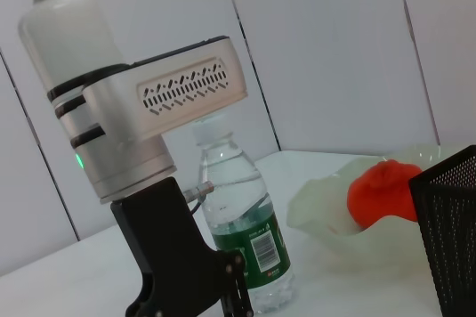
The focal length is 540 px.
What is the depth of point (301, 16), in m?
0.88
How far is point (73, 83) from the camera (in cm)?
32.3
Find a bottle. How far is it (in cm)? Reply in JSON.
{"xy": [238, 209], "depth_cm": 45.4}
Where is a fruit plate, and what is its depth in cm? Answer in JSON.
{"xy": [402, 245], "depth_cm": 46.0}
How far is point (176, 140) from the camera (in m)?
0.97
